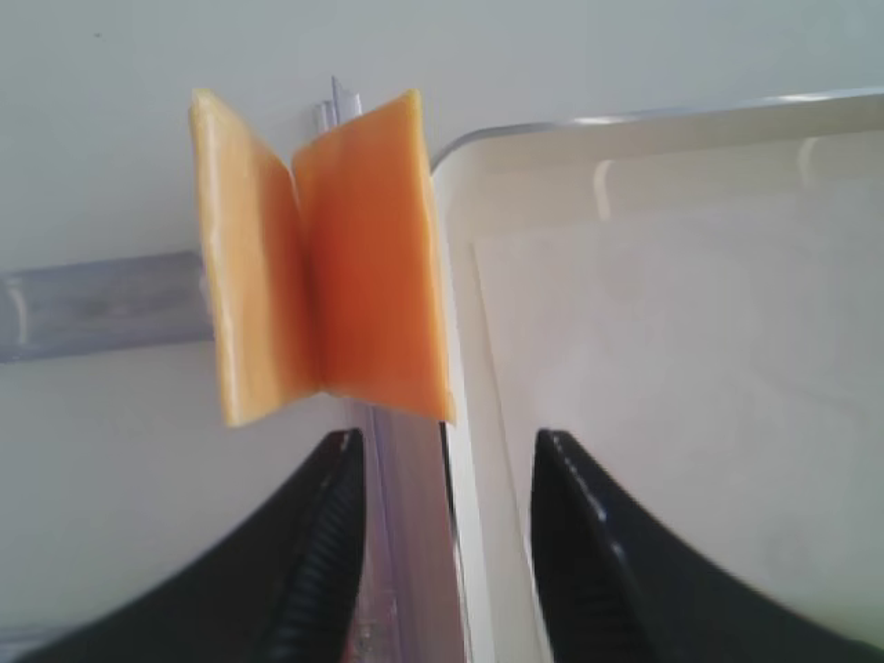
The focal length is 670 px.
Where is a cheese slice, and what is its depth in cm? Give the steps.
Pixel: (253, 249)
Opposite edges: (238, 117), (273, 409)
Size in pixels = sqrt((273 - 238)^2 + (409 - 117)^2) = 294 px
Actual size: about 7.9 cm
Distance from the camera = focal length * actual size / size in pixels = 670 * 7.9 / 294 = 18.0 cm
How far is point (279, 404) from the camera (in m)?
0.188
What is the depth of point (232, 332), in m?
0.164
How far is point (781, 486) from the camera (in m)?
0.258
